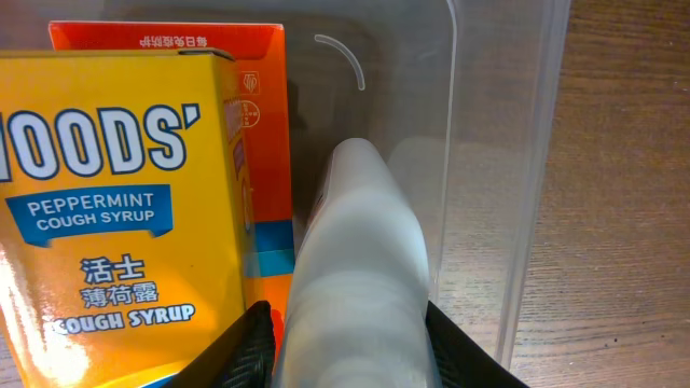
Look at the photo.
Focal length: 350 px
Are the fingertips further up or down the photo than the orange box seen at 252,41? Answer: down
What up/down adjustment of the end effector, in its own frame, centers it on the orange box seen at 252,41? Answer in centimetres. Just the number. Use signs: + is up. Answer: 6.7
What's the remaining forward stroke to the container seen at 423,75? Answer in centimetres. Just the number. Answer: 10.6
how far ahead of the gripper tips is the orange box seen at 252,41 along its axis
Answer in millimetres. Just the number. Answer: 50
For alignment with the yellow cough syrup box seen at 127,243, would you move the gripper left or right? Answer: left
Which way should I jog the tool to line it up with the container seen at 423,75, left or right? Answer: right
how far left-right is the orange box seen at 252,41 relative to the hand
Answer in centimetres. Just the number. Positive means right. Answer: -2.8
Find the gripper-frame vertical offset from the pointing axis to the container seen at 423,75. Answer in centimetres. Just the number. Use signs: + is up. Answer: 4.9
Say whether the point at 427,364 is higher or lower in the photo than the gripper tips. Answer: lower
